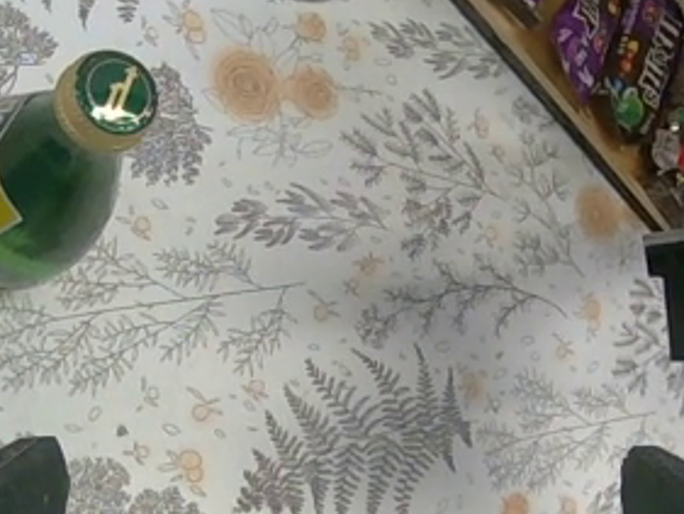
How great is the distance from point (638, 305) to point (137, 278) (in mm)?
355

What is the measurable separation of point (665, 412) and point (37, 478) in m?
0.583

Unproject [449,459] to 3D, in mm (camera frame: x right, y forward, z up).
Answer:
(62, 544, -117)

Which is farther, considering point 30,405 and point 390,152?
point 390,152

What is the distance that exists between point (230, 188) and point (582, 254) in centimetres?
25.5

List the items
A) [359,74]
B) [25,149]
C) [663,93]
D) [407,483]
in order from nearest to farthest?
[25,149] → [407,483] → [359,74] → [663,93]

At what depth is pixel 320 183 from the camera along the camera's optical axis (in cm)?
53.4

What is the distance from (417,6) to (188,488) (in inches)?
12.60

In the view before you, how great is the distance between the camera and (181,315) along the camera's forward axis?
0.476m

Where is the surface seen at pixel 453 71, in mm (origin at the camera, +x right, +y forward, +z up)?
(69, 601, 113)

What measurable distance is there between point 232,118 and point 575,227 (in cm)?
24.9

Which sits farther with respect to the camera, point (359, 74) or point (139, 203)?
point (359, 74)

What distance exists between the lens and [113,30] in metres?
0.487

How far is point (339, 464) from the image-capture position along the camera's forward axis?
50.6 cm

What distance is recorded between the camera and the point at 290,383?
500 millimetres

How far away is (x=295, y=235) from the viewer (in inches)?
20.43

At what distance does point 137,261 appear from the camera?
46.9cm

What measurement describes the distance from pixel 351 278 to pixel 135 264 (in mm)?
125

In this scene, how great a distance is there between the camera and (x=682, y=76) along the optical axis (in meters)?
0.666

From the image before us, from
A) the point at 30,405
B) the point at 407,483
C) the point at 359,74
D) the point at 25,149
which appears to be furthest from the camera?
the point at 359,74

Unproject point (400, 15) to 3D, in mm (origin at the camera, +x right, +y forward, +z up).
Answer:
(35, 586, 143)

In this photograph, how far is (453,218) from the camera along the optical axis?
580mm
